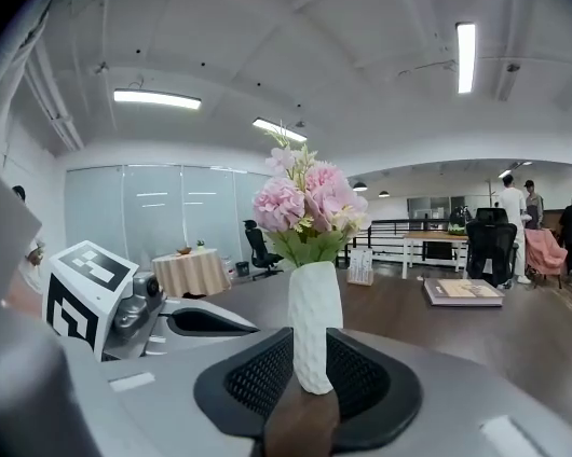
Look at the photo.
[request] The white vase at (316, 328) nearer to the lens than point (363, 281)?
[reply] Yes
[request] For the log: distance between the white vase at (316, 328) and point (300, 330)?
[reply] 1.9 centimetres
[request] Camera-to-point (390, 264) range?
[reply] 294.9 centimetres
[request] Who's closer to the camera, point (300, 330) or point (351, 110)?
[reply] Point (300, 330)
